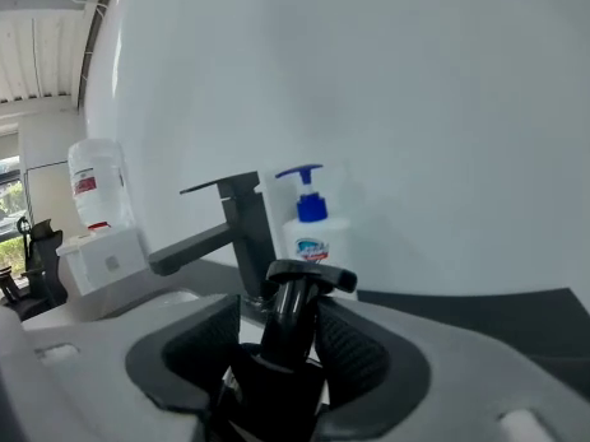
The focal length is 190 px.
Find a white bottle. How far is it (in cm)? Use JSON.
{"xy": [317, 238], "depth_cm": 17.1}
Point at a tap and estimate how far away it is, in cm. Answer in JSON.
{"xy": [246, 229], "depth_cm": 22.8}
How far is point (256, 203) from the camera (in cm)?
24.2
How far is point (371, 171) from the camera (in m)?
0.198
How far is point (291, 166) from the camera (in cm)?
25.7
